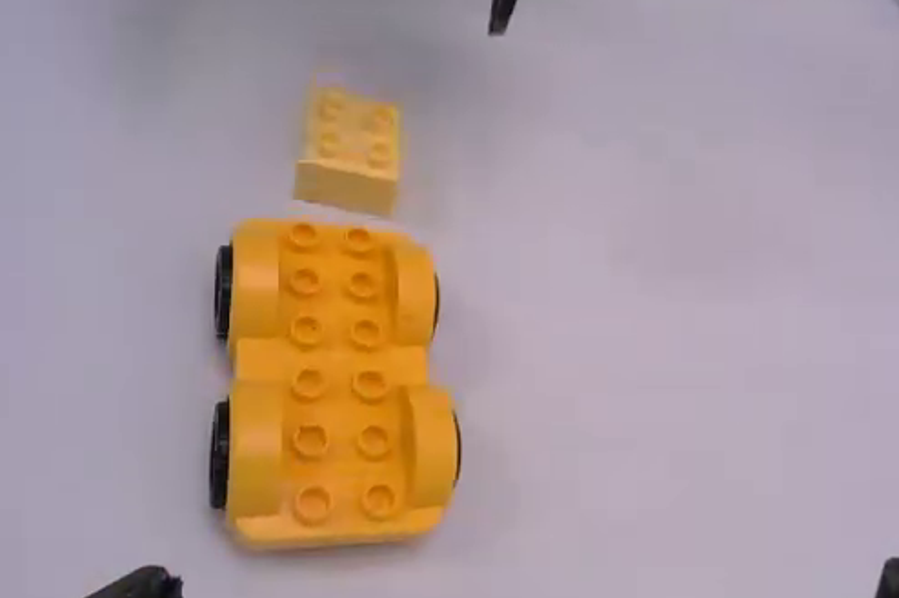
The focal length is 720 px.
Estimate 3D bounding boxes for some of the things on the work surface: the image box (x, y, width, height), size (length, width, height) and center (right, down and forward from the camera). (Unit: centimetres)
- yellow toy block: [209, 351, 251, 196]; [5.8, 4.7, 3.4]; [-3.1, 4.1, 18.9] cm
- yellow toy car base: [209, 220, 253, 327]; [9.2, 5.8, 3.4]; [-3.4, 2.3, 20.1] cm
- yellow toy block: [215, 220, 224, 136]; [5.8, 4.2, 3.3]; [-3.7, 0.1, 21.5] cm
- yellow toy block: [295, 87, 105, 129]; [3.7, 3.3, 2.3]; [-3.4, -4.9, 25.6] cm

